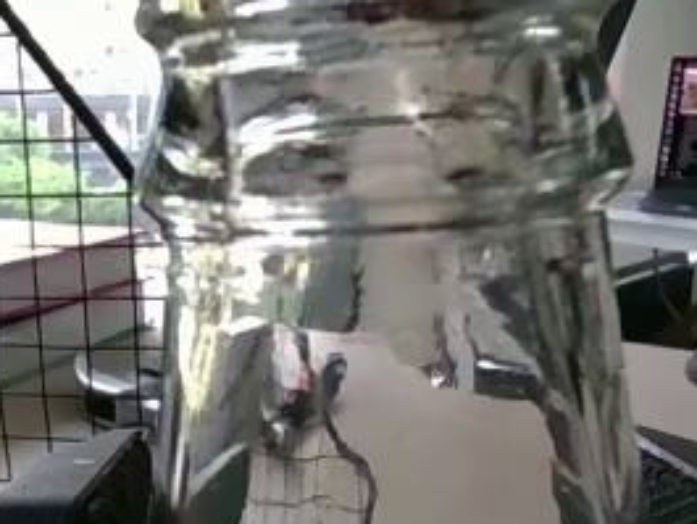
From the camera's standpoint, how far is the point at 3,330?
1.758ft

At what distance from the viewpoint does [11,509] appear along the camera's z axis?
0.073 metres

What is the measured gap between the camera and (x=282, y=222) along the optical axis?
0.075 meters

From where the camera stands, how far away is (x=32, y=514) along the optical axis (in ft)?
0.236

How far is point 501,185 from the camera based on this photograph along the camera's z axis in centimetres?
7.5

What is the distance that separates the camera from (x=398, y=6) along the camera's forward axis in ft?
0.238

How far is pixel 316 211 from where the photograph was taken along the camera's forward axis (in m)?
0.075

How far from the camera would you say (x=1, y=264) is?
543 millimetres

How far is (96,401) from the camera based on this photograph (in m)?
0.509

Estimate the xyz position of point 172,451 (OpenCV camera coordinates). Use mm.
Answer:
(-13, 14, 75)

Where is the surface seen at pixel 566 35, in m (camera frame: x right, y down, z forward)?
(0.015, -0.016, 0.076)

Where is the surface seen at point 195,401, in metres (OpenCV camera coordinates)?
(-0.011, 0.010, 0.075)
